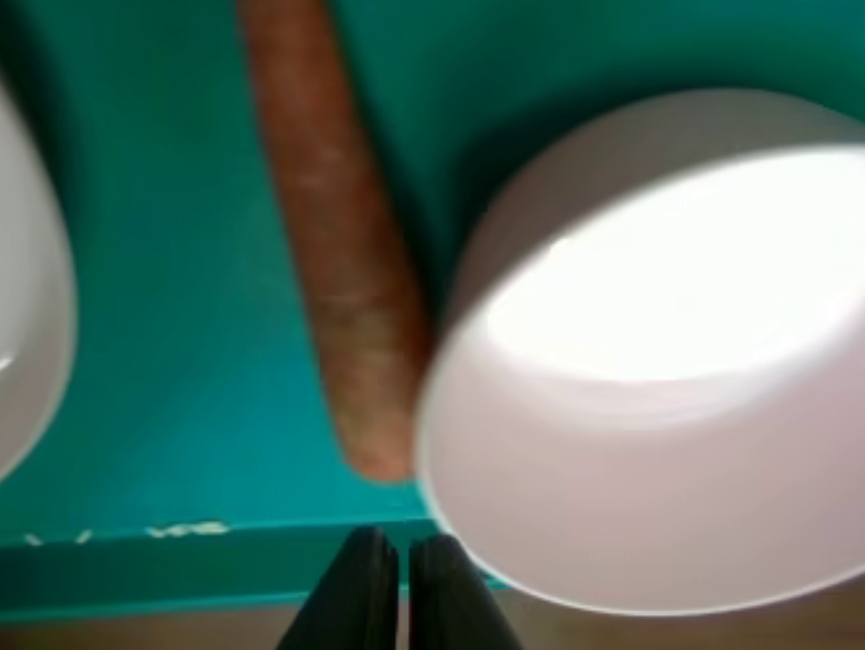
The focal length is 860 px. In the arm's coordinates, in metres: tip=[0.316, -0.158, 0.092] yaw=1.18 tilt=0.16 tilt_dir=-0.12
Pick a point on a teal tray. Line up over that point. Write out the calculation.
Teal tray: pixel (528, 17)
Spot straight below the gripper: (385, 198)
Gap right in the image ≈ 0.028 m
Gap up in the image ≈ 0.030 m
Image right, in the arm's axes = (cos(yaw), sin(yaw)) = (cos(1.18), sin(1.18)) = (0.381, 0.925)
Image up, in the arm's axes = (-sin(yaw), cos(yaw)) = (-0.925, 0.381)
Move = gap right × image right + gap up × image up = 0.028 × (0.381, 0.925) + 0.030 × (-0.925, 0.381) = (-0.017, 0.037) m
New position = tip + move = (0.316, -0.158) + (-0.017, 0.037) = (0.299, -0.121) m
Length of the move = √((-0.017)² + 0.037²) = 0.041 m
Lined up before moving (within 0.02 m)? 0.041 ≥ 0.02, so no
